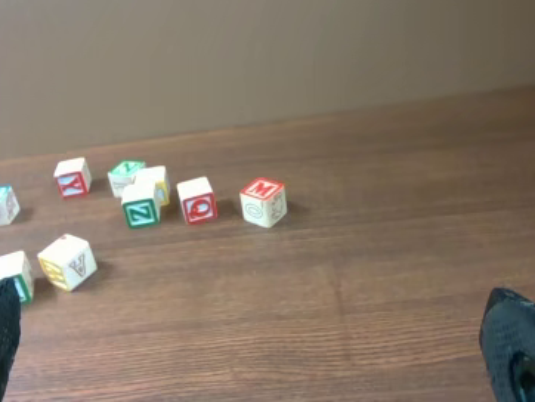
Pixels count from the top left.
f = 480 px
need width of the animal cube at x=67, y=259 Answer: It measures about 41 mm.
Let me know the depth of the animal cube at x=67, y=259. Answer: It's 381 mm away.
